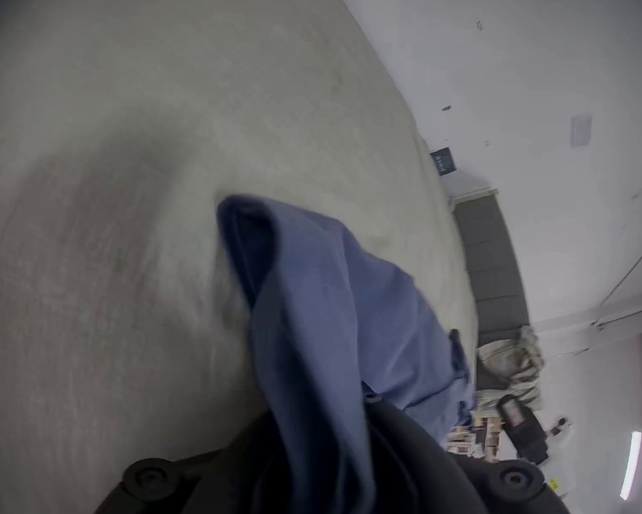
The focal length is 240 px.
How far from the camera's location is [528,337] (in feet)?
2.278

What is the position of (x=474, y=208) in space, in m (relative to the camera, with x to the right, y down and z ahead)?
(0.862, -0.292, 1.185)

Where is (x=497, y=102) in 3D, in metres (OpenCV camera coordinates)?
(0.797, -0.739, 0.777)

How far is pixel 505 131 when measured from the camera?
891mm

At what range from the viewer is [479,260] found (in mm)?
1032

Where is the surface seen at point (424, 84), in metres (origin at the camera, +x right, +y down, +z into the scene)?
(0.433, -0.754, 0.819)

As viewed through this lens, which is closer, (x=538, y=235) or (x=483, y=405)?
(x=483, y=405)

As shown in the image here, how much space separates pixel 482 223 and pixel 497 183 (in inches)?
13.16

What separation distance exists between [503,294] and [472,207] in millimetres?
550

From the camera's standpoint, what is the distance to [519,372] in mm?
657

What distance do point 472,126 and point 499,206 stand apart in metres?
0.475

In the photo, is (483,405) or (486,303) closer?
(483,405)

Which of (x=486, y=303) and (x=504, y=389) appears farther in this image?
(x=486, y=303)

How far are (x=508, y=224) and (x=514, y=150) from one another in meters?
0.663

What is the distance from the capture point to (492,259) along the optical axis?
99.1cm

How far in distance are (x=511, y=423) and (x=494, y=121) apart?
125.5 centimetres

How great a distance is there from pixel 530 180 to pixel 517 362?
1.101 metres

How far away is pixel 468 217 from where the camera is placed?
1.179 metres

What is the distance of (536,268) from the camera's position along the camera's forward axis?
1791 mm

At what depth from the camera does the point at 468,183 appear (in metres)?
1.233

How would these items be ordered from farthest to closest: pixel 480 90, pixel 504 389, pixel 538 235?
pixel 538 235
pixel 480 90
pixel 504 389

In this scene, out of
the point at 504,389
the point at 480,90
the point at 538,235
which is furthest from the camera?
the point at 538,235

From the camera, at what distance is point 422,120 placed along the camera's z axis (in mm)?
973
